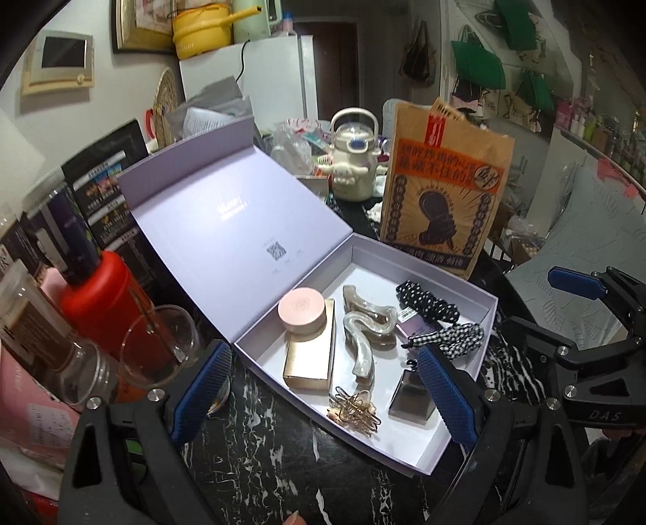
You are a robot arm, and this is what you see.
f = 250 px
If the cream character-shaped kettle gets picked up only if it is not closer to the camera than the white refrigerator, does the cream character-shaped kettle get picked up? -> No
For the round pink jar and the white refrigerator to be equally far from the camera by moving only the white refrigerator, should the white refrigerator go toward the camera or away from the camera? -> Toward the camera
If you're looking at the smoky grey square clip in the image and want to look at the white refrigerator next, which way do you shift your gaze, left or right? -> Left
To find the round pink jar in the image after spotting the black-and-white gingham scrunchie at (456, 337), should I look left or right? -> Left
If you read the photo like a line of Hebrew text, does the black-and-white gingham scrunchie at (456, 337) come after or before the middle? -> Before
